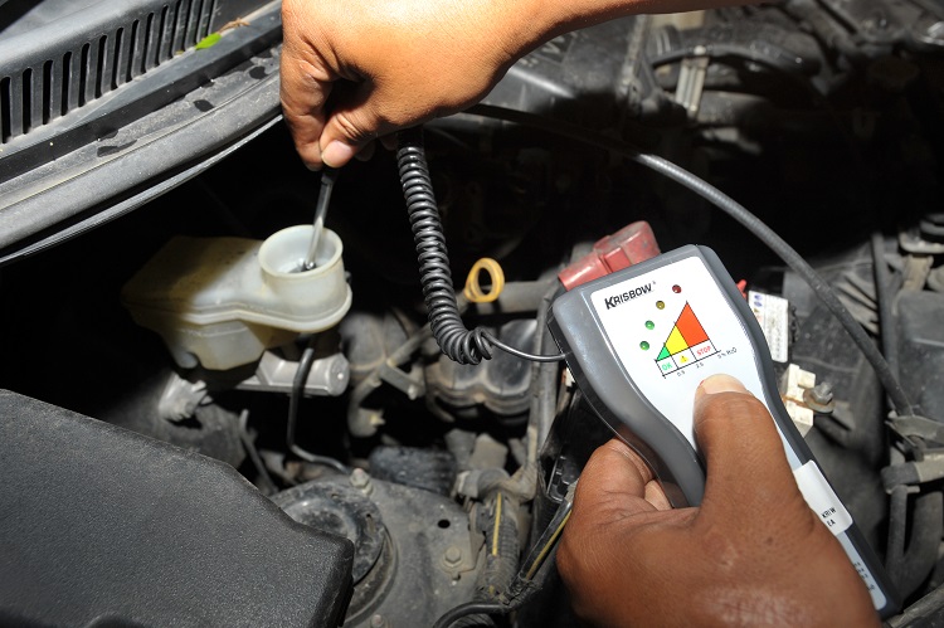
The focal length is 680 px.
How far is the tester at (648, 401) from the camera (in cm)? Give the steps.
Edges: (695, 244), (882, 615)
Real size ≈ 15.1 cm
Size in the image = √((882 - 695)² + (615 - 244)²) = 415 px
Depth = focal length × real size / size in the image = 680 × 15.1 / 415 = 24.7 cm
